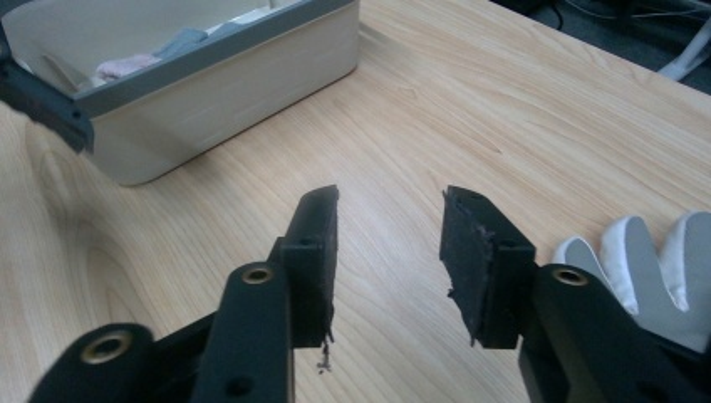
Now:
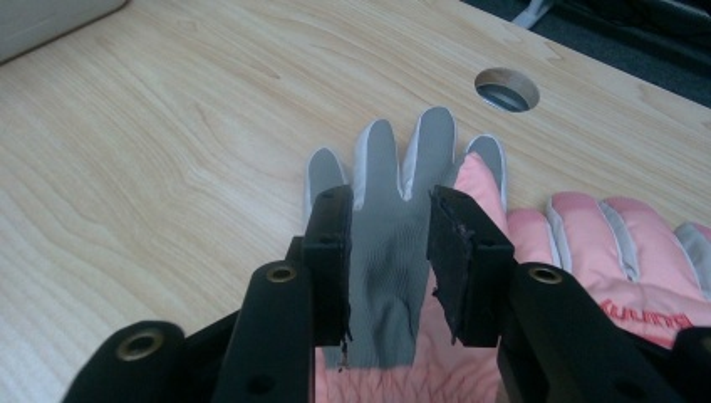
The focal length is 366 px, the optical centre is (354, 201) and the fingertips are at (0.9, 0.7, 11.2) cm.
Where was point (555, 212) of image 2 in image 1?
out of view
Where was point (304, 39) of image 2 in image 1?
[518, 115]
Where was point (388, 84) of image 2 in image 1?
[612, 170]
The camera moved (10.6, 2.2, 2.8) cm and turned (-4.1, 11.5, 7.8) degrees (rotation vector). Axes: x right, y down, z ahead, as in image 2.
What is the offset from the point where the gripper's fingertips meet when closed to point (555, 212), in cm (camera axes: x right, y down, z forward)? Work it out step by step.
Same point in image 1: out of view, so can't triangulate
Depth by eye ~ 19.8 cm
Right of the camera = (x - centre x) * depth / focal length = (555 - 354) * 19.8 / 366 = 10.9 cm
Down from the camera = (y - centre y) * depth / focal length = (212 - 201) * 19.8 / 366 = 0.6 cm
Offset = (right, down, depth) - fingertips = (10.9, 0.6, 19.8) - (0.9, 0.7, 11.2) = (10.0, -0.1, 8.6) cm
Between the fingers? no
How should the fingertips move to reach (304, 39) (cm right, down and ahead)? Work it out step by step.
Same point in image 1: (518, 115)
Lens distortion: small
Without the rotation = (518, 115) rotated by (4.1, -11.5, -7.8) degrees = (425, 77)
Disparity in x = 425 - 304 = 121 px
Pixels from centre = 425 - 354 = 71 px
Depth = (focal length * move right - pixels from centre * move ahead) / disparity = (366 * 10.6 - 71 * 2.8) / 121 = (3879.6 - 198.8) / 121 = 3680.8 / 121 = 30.4 cm
Right of the camera = (x - centre x) * depth / focal length = (304 - 354) * 30.4 / 366 = -4.2 cm
Down from the camera = (y - centre y) * depth / focal length = (39 - 201) * 30.4 / 366 = -13.5 cm
Offset = (right, down, depth) - fingertips = (-4.2, -13.5, 30.4) - (0.9, 0.7, 11.2) = (-5.1, -14.2, 19.2) cm
Between the fingers? no
